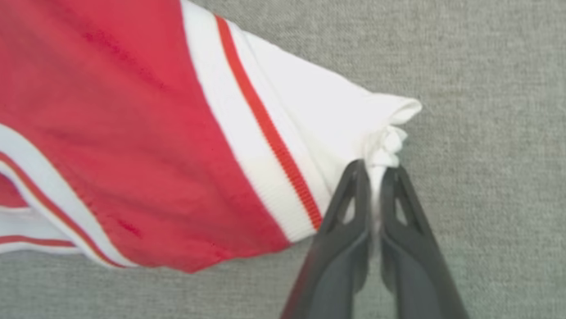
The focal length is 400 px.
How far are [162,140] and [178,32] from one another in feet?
0.13

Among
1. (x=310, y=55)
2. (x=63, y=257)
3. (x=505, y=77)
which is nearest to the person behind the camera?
(x=505, y=77)

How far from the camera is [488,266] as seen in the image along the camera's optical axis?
0.13 metres

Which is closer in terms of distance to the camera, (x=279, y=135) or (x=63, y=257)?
(x=279, y=135)

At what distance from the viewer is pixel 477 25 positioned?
14.0 centimetres

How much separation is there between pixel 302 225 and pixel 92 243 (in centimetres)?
8.0

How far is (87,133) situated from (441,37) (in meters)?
0.14

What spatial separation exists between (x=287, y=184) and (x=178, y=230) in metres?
0.04

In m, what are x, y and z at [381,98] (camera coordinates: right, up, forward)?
(0.034, 0.021, 0.138)

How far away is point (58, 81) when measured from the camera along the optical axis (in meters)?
0.16

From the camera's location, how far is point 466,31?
141 millimetres

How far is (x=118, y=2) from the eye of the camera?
160 mm

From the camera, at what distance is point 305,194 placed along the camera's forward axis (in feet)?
0.45

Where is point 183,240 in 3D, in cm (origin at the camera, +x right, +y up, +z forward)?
(-3.5, -2.9, 15.6)

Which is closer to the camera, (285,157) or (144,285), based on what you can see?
(285,157)

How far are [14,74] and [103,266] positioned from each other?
0.08 meters

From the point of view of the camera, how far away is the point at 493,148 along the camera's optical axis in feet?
0.43

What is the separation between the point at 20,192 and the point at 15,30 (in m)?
0.06

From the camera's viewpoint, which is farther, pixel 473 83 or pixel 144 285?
pixel 144 285

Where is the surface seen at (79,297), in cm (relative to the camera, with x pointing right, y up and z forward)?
(-7.8, -5.3, 17.5)

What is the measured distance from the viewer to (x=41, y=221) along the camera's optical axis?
179 mm

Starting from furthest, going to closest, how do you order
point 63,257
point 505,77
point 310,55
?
1. point 63,257
2. point 310,55
3. point 505,77

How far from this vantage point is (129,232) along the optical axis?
0.525ft
